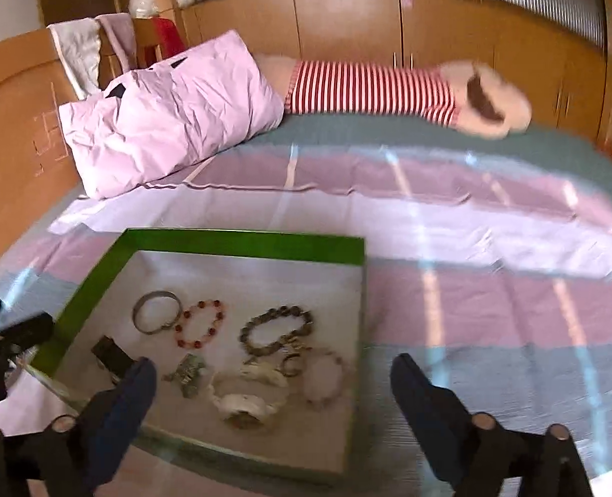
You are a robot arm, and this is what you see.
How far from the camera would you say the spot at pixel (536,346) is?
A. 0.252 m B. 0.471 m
A. 0.252 m
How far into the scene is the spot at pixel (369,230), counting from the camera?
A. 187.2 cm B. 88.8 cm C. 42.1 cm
C. 42.1 cm
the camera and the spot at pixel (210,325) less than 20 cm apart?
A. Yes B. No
B. No
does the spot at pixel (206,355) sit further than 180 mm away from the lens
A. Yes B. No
A. Yes
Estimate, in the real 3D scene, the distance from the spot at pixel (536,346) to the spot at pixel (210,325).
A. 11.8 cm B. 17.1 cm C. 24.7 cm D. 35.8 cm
D. 35.8 cm
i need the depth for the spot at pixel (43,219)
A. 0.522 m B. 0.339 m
A. 0.522 m
